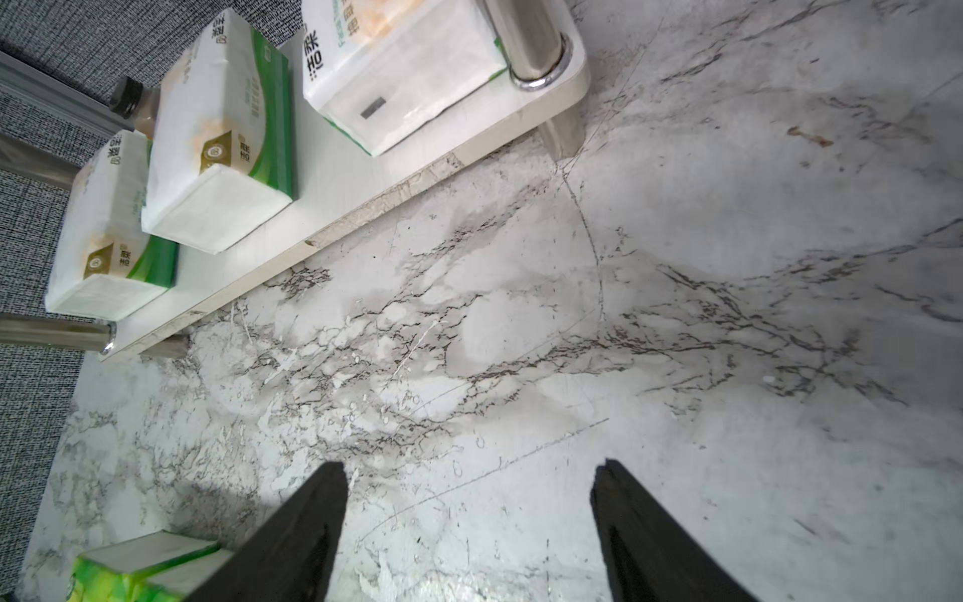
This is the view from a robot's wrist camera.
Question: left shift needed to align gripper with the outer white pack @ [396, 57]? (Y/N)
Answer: Y

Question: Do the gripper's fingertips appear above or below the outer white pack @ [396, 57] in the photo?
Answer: below

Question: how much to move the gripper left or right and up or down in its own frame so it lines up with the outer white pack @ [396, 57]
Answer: left 0.035 metres / up 0.109 metres

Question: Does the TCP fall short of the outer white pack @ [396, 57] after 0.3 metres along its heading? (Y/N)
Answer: N

